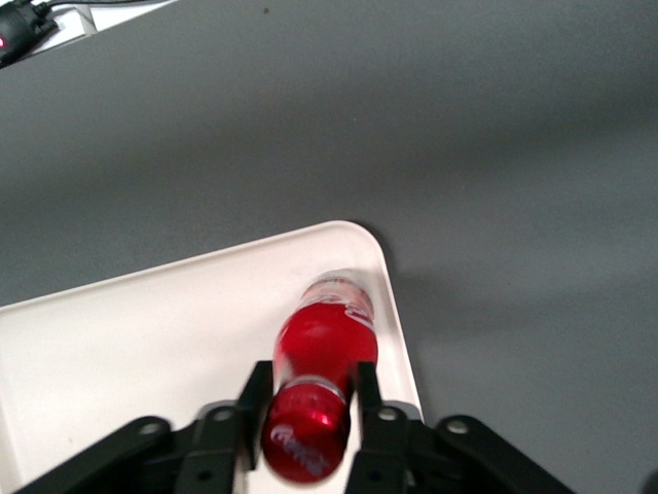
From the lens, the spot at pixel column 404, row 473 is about 7.8 cm away.
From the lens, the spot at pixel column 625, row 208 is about 27.9 cm away.
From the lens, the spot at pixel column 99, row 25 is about 31.8 cm away.
